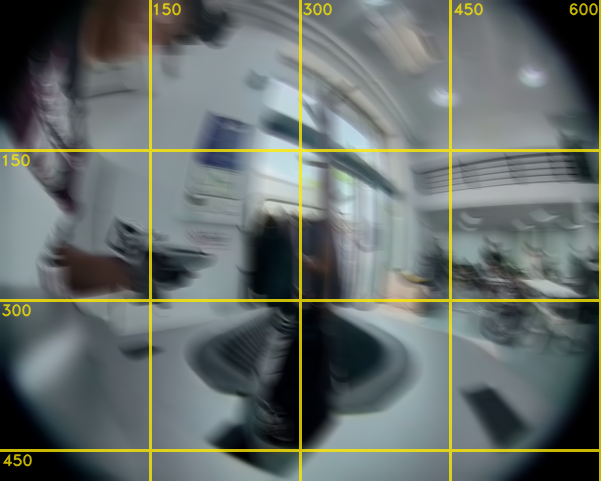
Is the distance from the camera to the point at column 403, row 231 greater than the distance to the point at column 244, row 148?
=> yes
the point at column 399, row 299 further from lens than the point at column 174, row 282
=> yes
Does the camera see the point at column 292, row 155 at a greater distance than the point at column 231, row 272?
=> yes
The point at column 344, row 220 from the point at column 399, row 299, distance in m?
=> about 2.10 m
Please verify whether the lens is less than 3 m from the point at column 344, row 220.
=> yes
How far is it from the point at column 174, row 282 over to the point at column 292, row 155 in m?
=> about 1.74 m
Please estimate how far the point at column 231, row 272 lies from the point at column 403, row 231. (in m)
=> about 3.64 m
